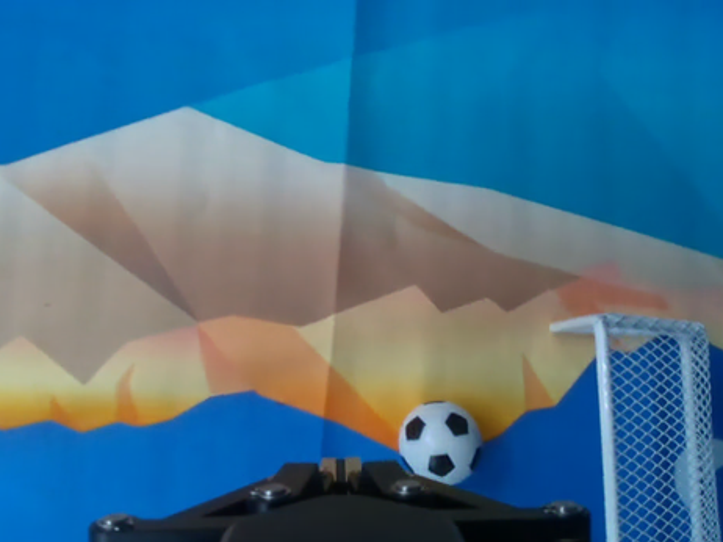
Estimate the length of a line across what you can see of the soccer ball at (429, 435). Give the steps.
Actual size ≈ 3.2 cm
Endpoints: (402, 422), (475, 458)
Size in the image = √((475 − 402)² + (458 − 422)²) = 81 px
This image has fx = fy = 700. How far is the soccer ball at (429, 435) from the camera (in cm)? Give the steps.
Distance from the camera = focal length × actual size / size in the image = 700 × 3.2 / 81 = 27.7 cm
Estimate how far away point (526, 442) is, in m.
0.309
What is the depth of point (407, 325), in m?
0.313
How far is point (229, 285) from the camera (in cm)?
31.2
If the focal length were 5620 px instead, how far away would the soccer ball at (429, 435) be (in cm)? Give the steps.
Distance from the camera = focal length × actual size / size in the image = 5620 × 3.2 / 81 = 222.0 cm
